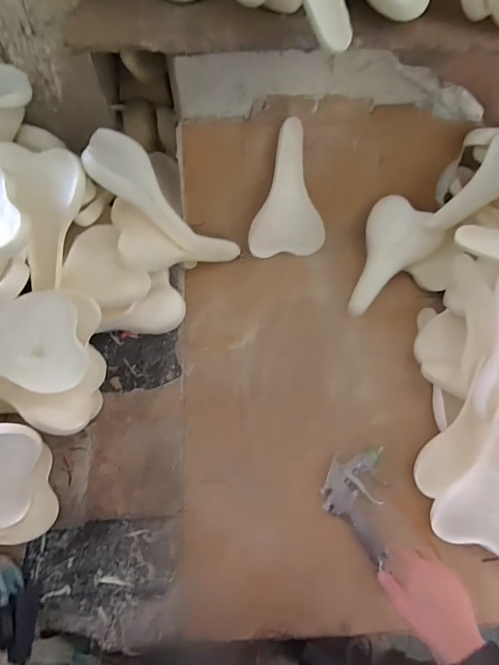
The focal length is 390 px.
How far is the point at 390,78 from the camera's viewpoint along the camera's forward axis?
689 millimetres

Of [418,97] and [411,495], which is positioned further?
[418,97]

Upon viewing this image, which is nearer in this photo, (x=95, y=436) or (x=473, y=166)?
(x=95, y=436)

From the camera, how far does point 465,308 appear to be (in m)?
0.70

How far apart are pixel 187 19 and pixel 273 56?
141 mm

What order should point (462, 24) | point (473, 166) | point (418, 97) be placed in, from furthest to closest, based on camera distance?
point (473, 166)
point (418, 97)
point (462, 24)

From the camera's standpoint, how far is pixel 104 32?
1.912 ft

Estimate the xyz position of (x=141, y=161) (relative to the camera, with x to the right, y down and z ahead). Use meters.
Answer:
(-0.195, -0.309, 0.698)

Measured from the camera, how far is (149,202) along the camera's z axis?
27.76 inches

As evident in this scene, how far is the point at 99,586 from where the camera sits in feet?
2.02

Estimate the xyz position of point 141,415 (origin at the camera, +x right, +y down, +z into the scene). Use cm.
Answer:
(-19.9, 15.2, 70.9)

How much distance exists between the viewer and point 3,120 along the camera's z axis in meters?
0.67

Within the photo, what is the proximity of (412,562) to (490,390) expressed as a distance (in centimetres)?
28.1

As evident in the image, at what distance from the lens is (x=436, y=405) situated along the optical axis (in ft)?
2.33

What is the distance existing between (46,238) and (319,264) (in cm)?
52.3

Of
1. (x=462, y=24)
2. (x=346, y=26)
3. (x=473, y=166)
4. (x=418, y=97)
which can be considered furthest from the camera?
(x=473, y=166)

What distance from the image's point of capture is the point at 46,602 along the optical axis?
0.61 meters

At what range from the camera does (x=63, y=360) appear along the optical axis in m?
0.62

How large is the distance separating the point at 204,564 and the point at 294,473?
203mm

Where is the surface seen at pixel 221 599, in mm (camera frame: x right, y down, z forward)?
(-45, 419, 604)

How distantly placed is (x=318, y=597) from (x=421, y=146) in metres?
0.85

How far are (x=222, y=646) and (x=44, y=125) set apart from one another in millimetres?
1440

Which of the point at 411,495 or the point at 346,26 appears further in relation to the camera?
the point at 411,495
